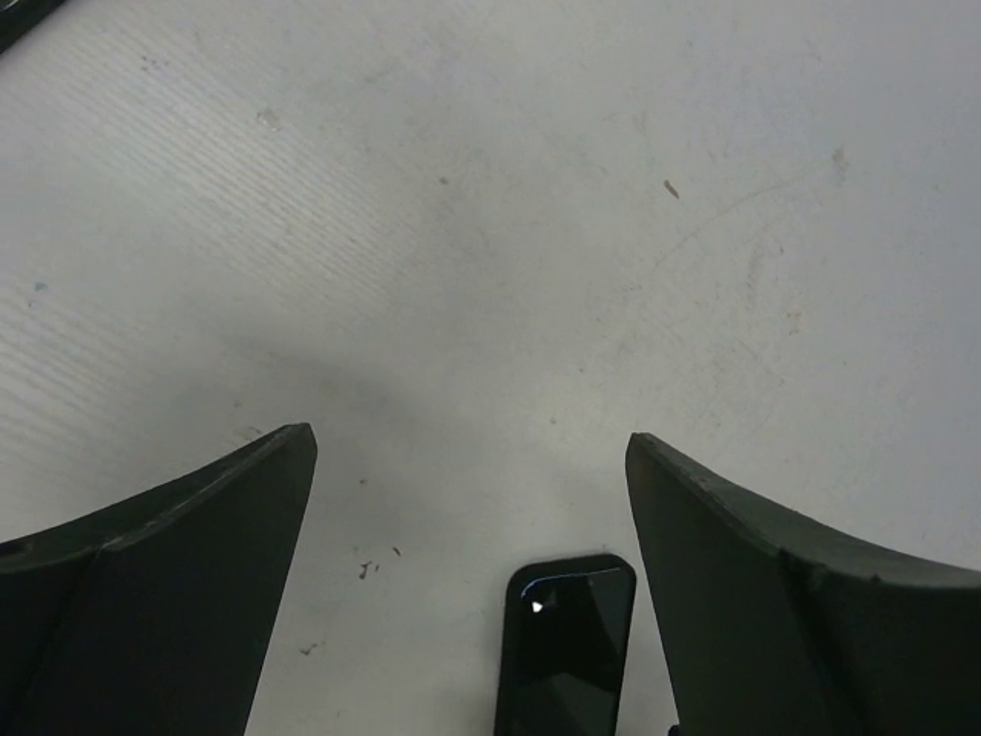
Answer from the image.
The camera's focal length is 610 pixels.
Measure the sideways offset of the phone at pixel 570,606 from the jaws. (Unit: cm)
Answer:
4.9 centimeters to the right.
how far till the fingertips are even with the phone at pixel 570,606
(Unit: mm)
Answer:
27 millimeters.
